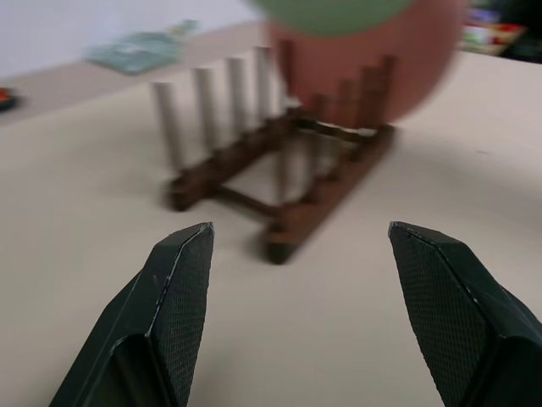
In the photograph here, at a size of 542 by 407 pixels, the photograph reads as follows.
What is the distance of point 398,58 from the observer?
275 mm

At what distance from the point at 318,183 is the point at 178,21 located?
2.035 feet

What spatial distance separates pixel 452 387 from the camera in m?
0.069

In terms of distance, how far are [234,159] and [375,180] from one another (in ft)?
0.433

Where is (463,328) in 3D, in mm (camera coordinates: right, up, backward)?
(38, -25, -65)

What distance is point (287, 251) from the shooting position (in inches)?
8.78

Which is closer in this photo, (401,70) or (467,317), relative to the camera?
(467,317)

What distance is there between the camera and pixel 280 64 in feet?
1.132

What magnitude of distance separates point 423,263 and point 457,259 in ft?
0.035

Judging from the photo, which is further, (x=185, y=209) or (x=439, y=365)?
(x=185, y=209)

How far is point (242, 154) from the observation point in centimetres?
31.1

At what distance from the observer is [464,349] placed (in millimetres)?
65

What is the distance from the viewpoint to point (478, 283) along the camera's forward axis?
0.066 metres

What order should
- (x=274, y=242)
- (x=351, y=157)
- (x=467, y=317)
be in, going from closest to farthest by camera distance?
(x=467, y=317) < (x=274, y=242) < (x=351, y=157)

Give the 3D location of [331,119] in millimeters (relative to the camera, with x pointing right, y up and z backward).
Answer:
(63, 89, -346)

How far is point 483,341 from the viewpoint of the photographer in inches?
2.37

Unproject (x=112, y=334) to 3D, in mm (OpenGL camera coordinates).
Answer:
(-28, -23, -59)

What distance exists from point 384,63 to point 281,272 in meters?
0.197

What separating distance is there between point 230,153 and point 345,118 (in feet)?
0.403

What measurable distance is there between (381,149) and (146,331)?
12.00 inches

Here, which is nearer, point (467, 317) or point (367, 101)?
point (467, 317)

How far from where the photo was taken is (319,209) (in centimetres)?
24.9

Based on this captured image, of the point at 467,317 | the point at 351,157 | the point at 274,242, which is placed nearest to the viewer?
the point at 467,317
